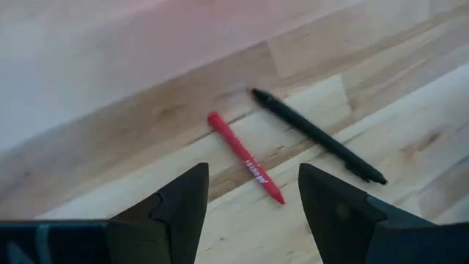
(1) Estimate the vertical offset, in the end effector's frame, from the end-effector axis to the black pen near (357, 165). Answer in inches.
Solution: 1.4 in down
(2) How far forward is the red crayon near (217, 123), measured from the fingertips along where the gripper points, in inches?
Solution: Approx. 2.2 in
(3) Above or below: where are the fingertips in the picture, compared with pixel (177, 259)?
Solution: Above
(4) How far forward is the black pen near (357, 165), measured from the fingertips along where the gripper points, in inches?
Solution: Approx. 3.0 in
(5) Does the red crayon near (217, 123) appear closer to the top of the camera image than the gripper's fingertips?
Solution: Yes
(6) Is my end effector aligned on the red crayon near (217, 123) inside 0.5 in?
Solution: No
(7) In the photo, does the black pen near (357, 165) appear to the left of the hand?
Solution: No
